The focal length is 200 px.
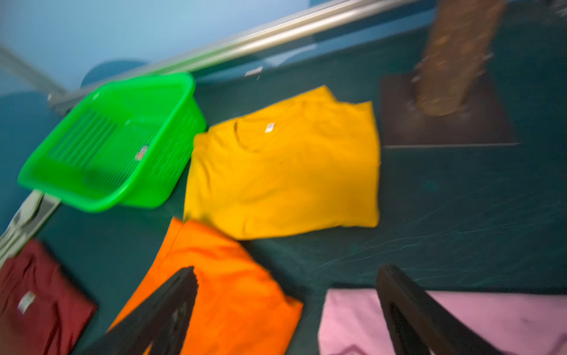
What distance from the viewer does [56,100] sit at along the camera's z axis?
60.6 cm

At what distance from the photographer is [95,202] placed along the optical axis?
0.29 meters

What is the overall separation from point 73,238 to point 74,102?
1.383ft

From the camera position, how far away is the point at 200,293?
263 mm

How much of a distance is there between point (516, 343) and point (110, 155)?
703 mm

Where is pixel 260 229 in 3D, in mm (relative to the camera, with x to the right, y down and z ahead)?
(-31, 75, 283)

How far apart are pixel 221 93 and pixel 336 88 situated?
287 millimetres

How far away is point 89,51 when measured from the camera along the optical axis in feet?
1.69

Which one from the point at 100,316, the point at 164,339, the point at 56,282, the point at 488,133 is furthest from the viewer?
the point at 56,282

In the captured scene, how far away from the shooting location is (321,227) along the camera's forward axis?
25.8cm

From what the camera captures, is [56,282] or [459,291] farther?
[56,282]

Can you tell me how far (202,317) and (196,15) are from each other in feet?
1.70

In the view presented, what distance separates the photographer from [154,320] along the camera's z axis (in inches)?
2.52

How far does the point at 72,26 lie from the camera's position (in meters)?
0.47

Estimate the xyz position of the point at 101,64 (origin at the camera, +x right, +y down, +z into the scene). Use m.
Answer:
(-0.491, -0.273, 0.539)

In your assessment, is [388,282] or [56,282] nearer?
[388,282]

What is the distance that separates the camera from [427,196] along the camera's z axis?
24.7 centimetres

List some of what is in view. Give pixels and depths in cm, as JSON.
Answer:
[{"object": "pink shirt", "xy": [352, 319], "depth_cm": 20.8}, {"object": "orange shirt", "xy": [221, 276], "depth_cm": 25.9}]
